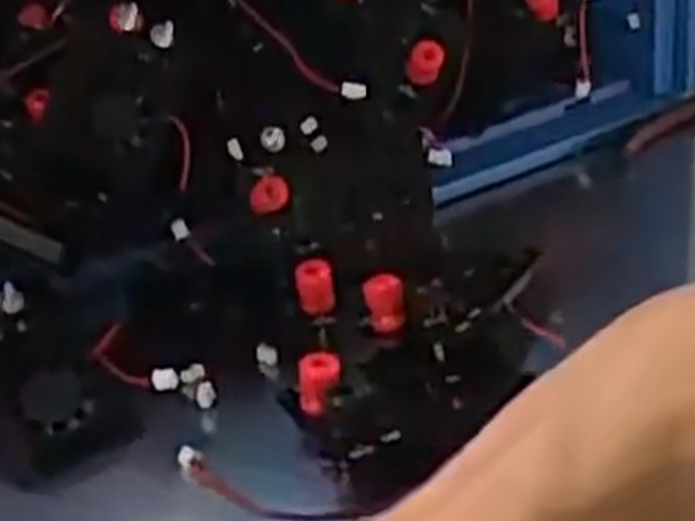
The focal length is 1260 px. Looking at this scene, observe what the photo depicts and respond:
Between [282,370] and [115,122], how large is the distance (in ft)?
0.443

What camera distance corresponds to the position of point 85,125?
1.842 ft

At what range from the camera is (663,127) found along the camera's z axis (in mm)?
671

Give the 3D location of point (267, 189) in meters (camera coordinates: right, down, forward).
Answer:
(-0.036, -0.032, 0.566)

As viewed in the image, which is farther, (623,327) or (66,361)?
(66,361)

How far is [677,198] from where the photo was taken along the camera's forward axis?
68.1cm

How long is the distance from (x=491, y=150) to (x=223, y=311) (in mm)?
183

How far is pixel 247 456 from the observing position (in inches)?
19.22

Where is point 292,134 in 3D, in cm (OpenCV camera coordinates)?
(-2.6, -6.1, 60.6)

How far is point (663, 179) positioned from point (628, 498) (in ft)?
1.279

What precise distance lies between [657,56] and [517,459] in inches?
16.87

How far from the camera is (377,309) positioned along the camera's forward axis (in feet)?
1.688

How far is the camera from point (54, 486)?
1.621 ft

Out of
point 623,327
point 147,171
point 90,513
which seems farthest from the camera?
point 147,171

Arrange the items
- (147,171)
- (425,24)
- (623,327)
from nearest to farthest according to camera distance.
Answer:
1. (623,327)
2. (147,171)
3. (425,24)

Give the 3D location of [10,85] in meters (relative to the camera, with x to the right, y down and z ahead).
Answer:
(-0.154, -0.080, 0.572)

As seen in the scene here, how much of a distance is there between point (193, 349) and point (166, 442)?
0.153ft

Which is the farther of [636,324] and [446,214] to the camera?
[446,214]

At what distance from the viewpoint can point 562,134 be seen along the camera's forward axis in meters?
0.664

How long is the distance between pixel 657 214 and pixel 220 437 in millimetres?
296

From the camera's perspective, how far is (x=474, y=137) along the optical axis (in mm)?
657

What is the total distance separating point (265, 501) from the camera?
0.467m

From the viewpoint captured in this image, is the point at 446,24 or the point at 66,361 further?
the point at 446,24
